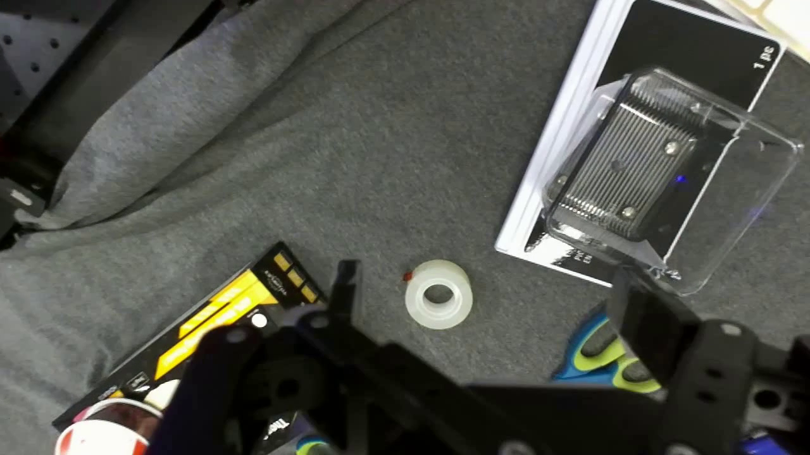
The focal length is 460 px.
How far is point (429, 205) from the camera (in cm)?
37.0
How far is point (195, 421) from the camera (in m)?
0.082
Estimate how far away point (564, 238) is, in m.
0.335
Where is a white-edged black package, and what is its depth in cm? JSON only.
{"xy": [689, 45], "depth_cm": 31.0}
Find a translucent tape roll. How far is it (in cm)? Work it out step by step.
Pixel: (438, 318)
Endpoints: (439, 259), (439, 330)
Size in pixels = 330 - 259 = 71 px
Physical size ≈ 5.9 cm
Distance = focal length × physical size / size in pixels = 460 × 5.9 / 71 = 38.2 cm
